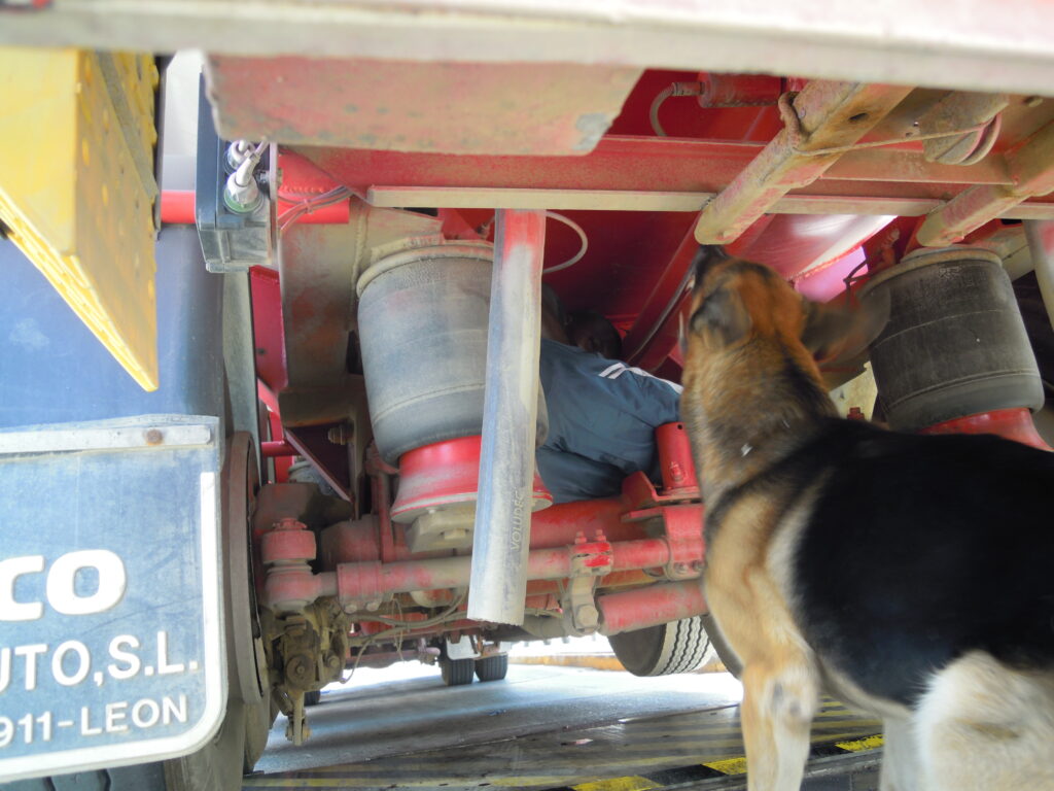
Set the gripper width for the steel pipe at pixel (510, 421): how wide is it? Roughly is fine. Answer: Roughly 0.1 metres.
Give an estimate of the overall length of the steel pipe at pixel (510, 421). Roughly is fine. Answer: Roughly 0.7 metres.
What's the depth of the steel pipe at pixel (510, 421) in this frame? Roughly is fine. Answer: Roughly 1.8 metres.
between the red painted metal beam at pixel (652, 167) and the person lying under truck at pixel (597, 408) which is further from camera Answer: The person lying under truck.
